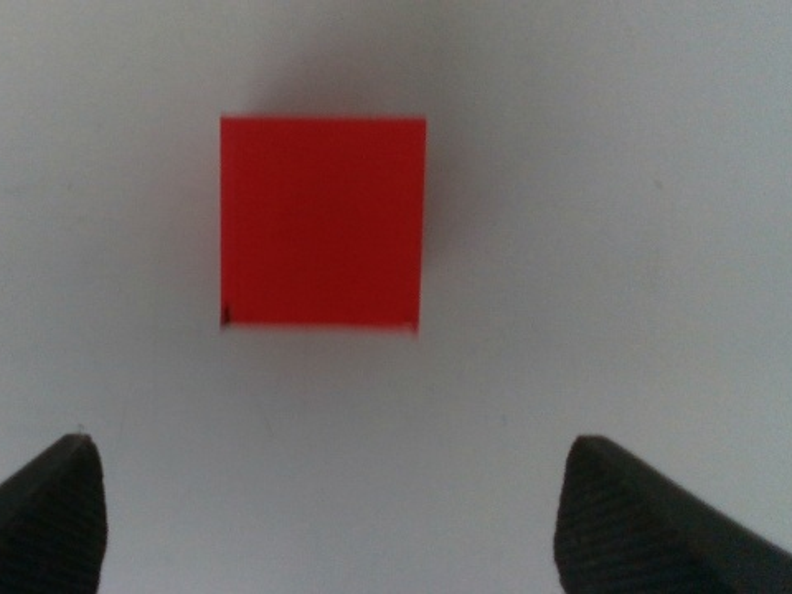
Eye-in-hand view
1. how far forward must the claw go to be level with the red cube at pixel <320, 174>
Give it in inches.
3.0 inches.
